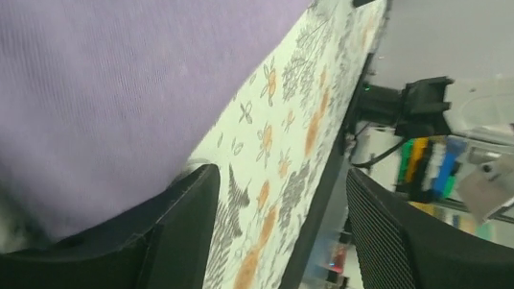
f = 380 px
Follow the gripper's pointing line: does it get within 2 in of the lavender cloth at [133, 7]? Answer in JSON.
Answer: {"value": false}
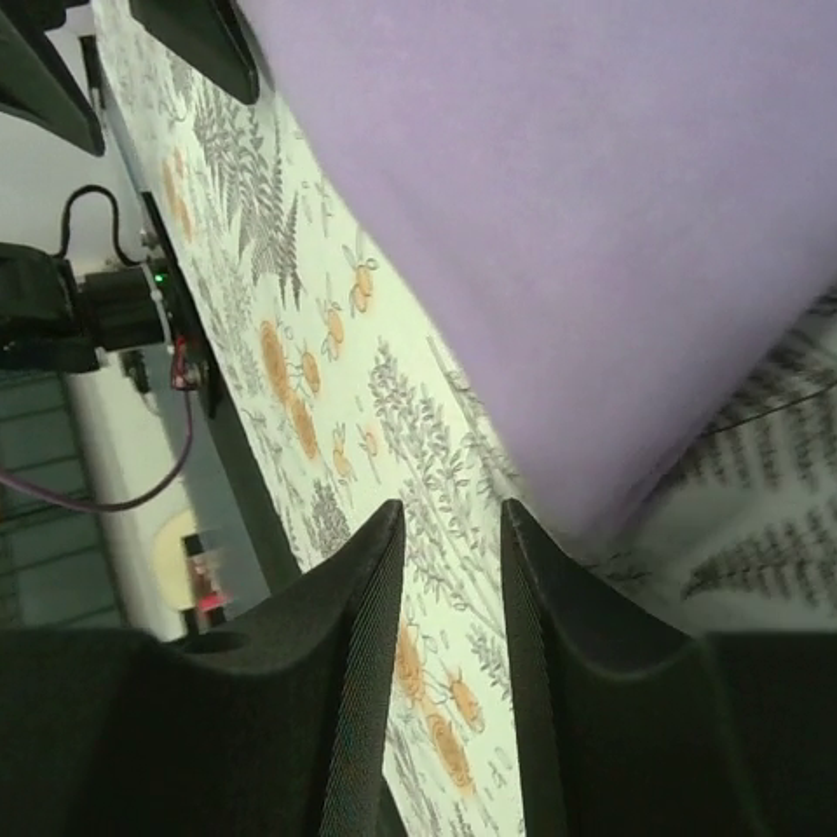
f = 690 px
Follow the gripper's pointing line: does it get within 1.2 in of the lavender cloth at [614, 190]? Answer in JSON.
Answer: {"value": false}
